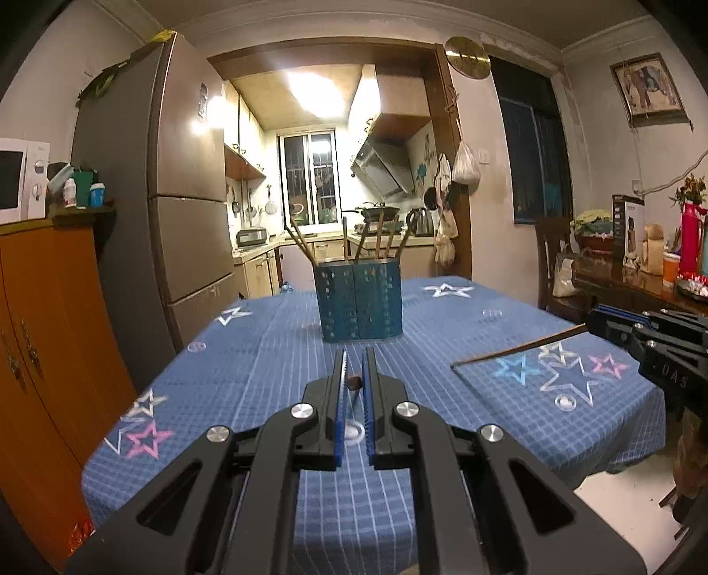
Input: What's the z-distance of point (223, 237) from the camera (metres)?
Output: 1.14 metres.
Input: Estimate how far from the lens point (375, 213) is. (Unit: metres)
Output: 2.26 metres.
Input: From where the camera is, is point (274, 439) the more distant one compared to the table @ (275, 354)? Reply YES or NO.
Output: NO.
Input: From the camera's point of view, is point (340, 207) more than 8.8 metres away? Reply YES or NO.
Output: NO.
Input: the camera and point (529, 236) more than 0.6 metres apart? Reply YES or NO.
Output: YES.
